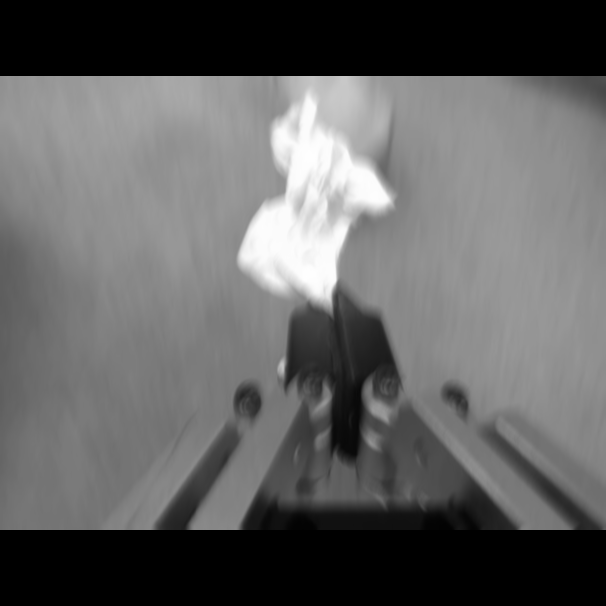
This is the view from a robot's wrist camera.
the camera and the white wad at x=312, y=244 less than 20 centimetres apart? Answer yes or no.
Yes

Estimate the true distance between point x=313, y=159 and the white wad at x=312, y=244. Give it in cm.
I'd say 2.9 centimetres.

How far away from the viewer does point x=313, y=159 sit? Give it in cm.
Looks like 14.3 centimetres.

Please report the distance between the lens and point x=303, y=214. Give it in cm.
14.4 centimetres.

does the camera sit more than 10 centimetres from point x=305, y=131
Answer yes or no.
Yes

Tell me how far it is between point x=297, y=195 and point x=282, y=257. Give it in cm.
I get 2.4 centimetres.

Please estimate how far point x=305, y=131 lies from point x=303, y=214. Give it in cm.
Roughly 3.1 centimetres.

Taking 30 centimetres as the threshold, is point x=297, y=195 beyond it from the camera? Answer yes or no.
No

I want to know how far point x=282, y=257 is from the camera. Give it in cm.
Maybe 14.4 centimetres.

